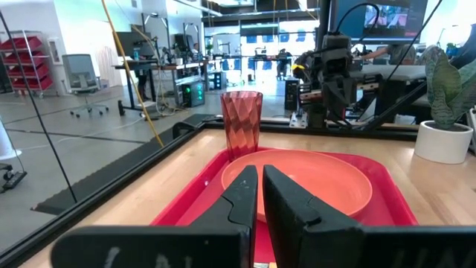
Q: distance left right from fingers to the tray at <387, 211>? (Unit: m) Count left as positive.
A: -0.219
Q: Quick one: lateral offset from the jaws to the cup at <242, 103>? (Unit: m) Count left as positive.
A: 0.007
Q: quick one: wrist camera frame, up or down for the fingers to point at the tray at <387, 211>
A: down
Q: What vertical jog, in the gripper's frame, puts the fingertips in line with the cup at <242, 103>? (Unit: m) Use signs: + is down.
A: 0.047
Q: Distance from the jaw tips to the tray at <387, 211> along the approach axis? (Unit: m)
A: 0.213
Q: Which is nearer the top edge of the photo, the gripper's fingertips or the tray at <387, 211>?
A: the gripper's fingertips
